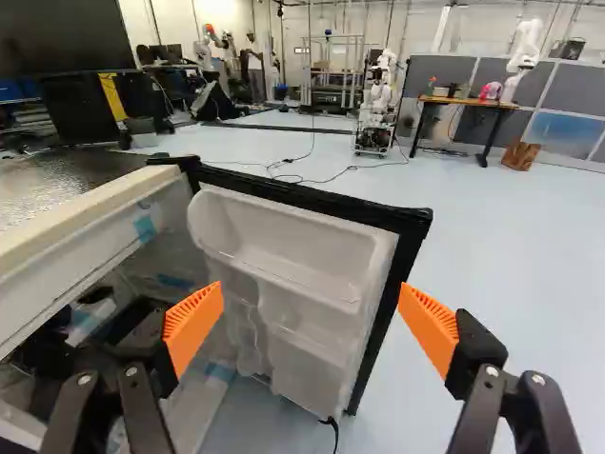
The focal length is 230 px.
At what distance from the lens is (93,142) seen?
133.24 inches

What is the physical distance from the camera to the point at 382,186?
2412 millimetres

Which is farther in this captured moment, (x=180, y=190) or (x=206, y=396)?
(x=206, y=396)

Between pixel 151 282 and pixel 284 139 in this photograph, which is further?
pixel 284 139

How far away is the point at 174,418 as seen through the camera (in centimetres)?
65.5

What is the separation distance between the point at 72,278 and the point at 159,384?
41.8 centimetres

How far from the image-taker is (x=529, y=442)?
78 mm

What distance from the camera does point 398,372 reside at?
0.870 m

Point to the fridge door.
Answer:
(379, 294)

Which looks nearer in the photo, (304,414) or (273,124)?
(304,414)

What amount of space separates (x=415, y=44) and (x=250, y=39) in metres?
4.487

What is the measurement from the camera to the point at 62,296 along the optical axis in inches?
14.93

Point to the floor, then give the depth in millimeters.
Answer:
(532, 256), 1459 millimeters

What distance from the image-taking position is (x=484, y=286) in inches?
49.08

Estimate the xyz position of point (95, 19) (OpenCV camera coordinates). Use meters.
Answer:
(-2.378, -2.392, 2.669)

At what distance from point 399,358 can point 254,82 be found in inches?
310.06

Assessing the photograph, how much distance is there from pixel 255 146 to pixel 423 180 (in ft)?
8.166

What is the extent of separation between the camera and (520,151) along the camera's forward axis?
8.870 ft

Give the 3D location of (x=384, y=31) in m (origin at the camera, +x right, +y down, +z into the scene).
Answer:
(1.892, -4.495, 5.274)
